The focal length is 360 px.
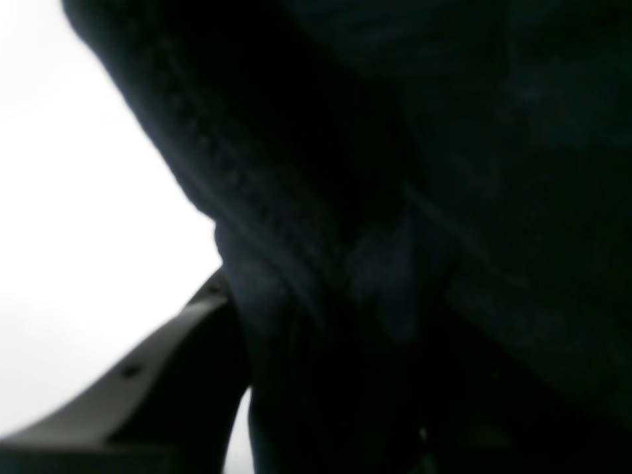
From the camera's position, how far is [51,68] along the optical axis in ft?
0.50

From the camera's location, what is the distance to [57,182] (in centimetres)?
16.3

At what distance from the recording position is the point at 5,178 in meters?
0.17

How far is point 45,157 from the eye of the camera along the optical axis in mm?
162

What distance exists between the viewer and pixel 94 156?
158 millimetres

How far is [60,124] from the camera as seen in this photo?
15.8 centimetres

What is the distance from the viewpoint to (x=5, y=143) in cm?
16.5
